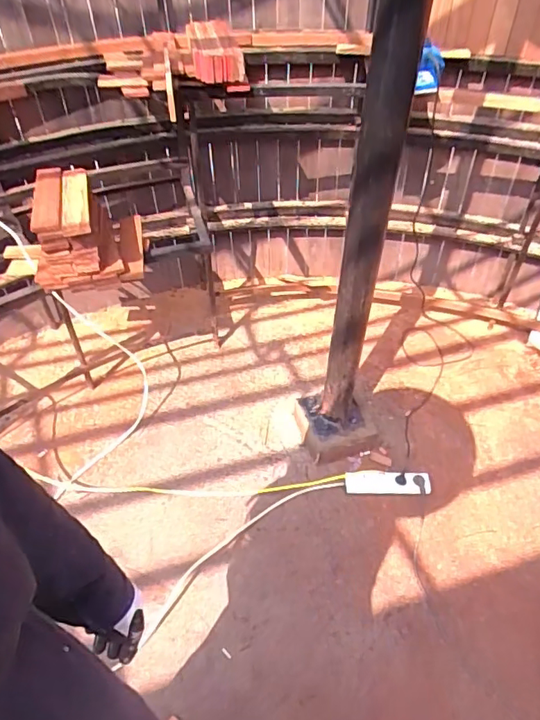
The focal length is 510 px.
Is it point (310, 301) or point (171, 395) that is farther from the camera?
point (310, 301)

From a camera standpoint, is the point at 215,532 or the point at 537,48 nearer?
the point at 215,532

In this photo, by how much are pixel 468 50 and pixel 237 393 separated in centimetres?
133.0

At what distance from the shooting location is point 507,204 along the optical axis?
191.8cm

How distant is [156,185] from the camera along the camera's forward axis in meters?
1.869

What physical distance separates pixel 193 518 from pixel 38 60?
1.455 meters

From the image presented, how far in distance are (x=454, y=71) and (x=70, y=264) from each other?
1393 mm

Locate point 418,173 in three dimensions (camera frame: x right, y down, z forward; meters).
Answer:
(0.575, -0.723, 1.989)

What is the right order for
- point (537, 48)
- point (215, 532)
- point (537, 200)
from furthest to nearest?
point (537, 200), point (537, 48), point (215, 532)

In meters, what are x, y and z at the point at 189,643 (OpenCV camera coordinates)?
(-0.190, 0.673, 1.217)

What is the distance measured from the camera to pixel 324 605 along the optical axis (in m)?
1.274

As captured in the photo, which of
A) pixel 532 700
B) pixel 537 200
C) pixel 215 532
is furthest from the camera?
pixel 537 200

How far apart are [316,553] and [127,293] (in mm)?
1279

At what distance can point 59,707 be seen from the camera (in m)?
0.262

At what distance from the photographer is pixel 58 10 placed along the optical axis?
5.573 feet

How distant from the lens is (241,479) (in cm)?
151.5

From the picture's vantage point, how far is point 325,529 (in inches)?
55.16

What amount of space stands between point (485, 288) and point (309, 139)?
894 millimetres

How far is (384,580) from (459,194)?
145.8 centimetres

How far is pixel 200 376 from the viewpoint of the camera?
1795mm

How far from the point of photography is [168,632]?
4.030ft

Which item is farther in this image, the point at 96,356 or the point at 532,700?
the point at 96,356

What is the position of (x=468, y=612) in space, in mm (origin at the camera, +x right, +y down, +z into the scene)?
(486, 618, 1253)
